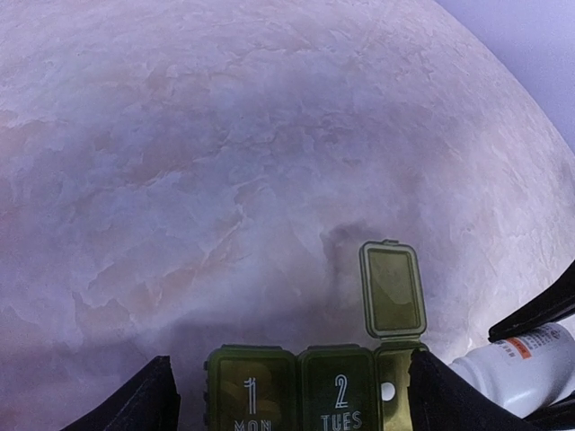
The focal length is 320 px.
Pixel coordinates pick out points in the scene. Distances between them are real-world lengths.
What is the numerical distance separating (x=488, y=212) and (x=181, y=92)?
0.221m

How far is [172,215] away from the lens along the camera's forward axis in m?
0.129

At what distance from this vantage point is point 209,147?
0.150 meters

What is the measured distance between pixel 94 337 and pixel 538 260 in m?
0.298

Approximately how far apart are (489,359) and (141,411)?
4.13 inches

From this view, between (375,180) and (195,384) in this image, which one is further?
(375,180)

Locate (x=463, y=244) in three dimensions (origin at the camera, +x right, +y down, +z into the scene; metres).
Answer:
(0.109, 0.018, 0.178)

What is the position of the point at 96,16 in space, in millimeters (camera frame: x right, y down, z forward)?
(-141, -146, 171)

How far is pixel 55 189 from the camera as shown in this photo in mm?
114

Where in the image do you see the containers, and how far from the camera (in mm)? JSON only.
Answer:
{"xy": [296, 391], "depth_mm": 90}

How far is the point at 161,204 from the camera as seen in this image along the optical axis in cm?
12.9

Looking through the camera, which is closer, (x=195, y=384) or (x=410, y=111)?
(x=195, y=384)

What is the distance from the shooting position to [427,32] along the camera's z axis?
33.9 cm

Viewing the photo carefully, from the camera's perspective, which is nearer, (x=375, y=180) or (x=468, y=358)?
(x=468, y=358)

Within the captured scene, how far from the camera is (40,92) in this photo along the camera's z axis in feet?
0.430

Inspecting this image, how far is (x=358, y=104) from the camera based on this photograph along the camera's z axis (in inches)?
8.03

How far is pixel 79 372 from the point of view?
0.088m

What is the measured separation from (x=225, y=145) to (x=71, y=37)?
0.471 ft
